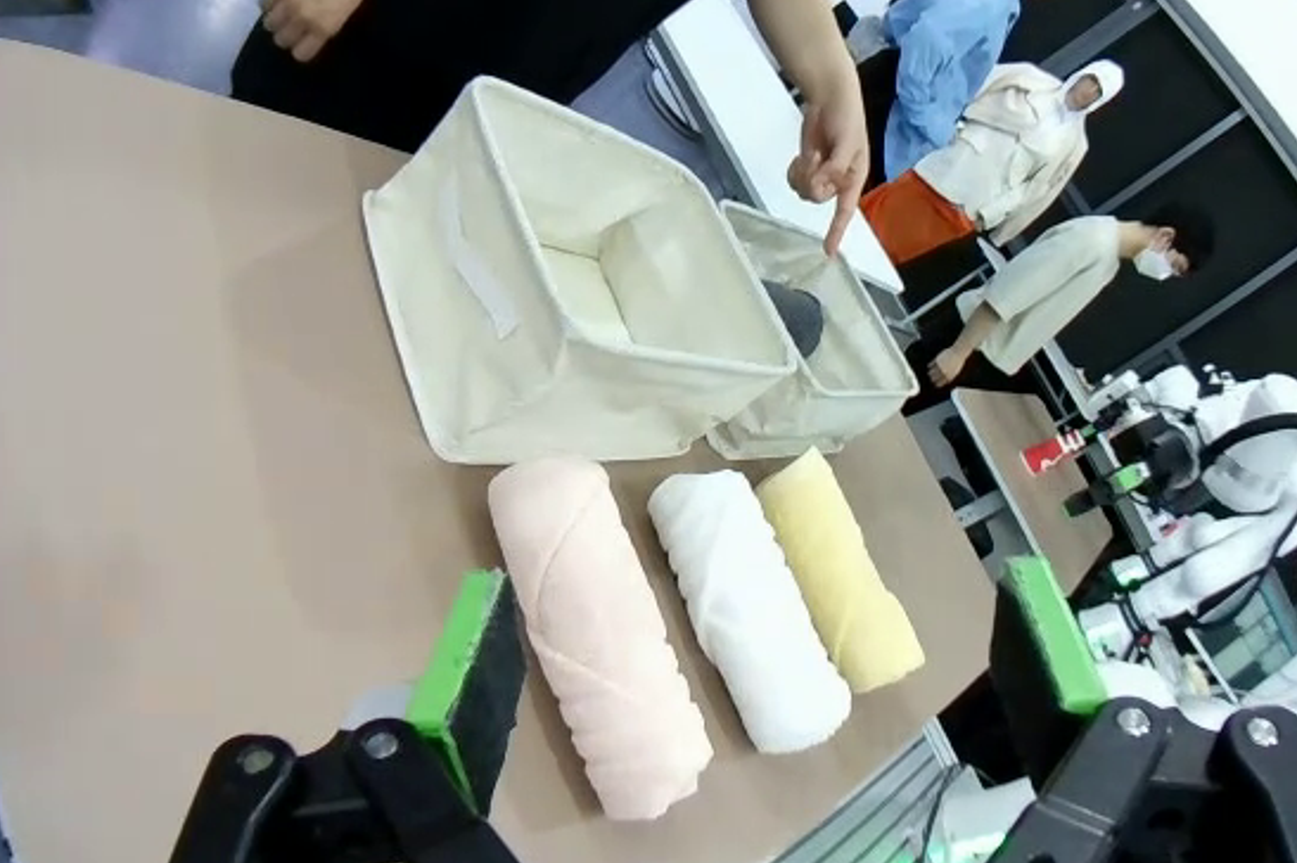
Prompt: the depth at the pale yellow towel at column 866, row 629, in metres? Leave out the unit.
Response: 0.695

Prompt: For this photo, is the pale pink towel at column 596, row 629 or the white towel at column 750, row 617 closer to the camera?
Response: pale pink towel

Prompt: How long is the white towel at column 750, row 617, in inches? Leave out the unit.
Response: 8.4

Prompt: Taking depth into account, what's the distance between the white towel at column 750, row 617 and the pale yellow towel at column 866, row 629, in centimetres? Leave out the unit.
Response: 16.4

